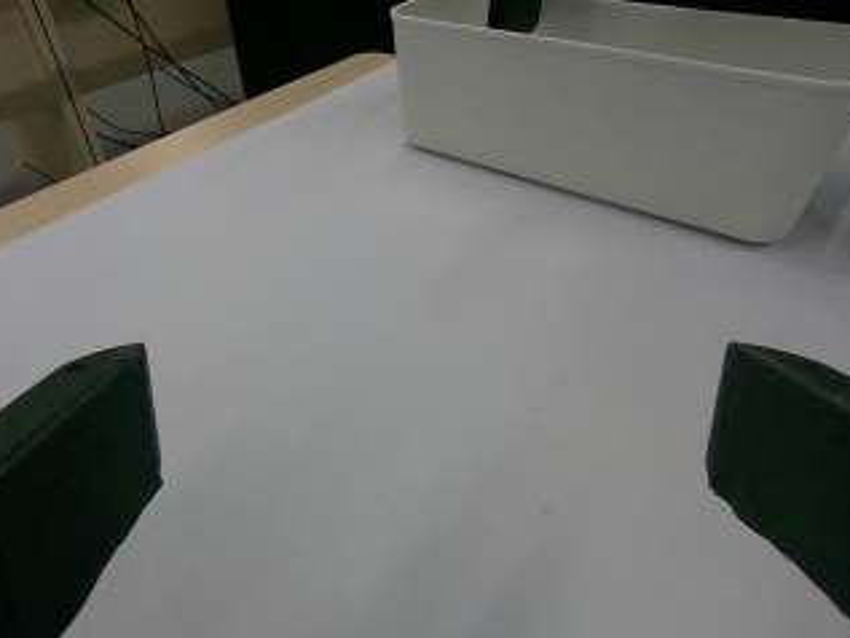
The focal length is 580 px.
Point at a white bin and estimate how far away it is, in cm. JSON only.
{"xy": [671, 111], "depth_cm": 31.6}
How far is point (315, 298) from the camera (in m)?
0.316
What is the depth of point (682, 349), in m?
0.278
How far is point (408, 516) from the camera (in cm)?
21.6
